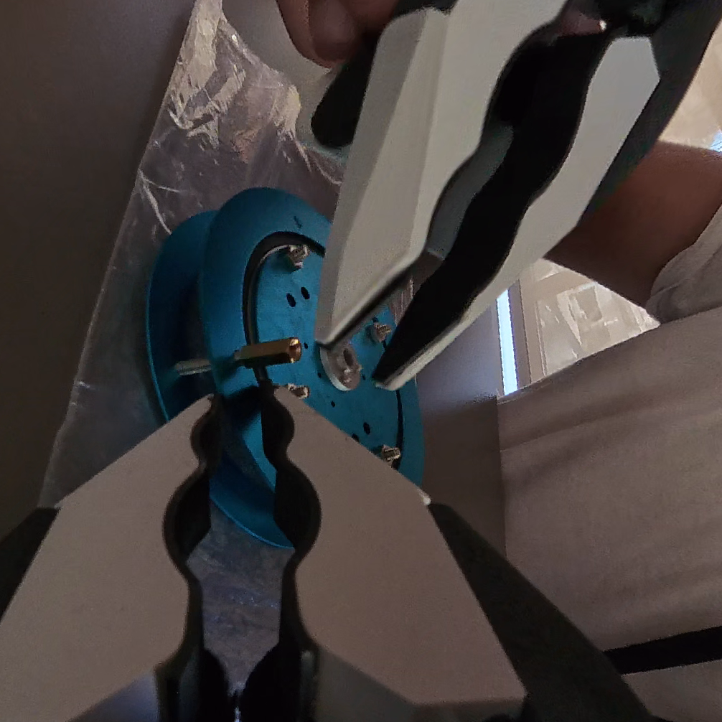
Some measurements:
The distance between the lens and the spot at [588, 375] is 0.410 meters.
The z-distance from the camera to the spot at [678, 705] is 0.286 meters.
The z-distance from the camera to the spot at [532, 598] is 0.081 meters.
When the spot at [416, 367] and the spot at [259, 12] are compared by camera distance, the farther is the spot at [259, 12].
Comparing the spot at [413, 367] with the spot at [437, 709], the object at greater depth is the spot at [413, 367].
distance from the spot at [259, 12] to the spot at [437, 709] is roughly 0.312 meters
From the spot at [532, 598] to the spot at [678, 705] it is 0.274 meters.
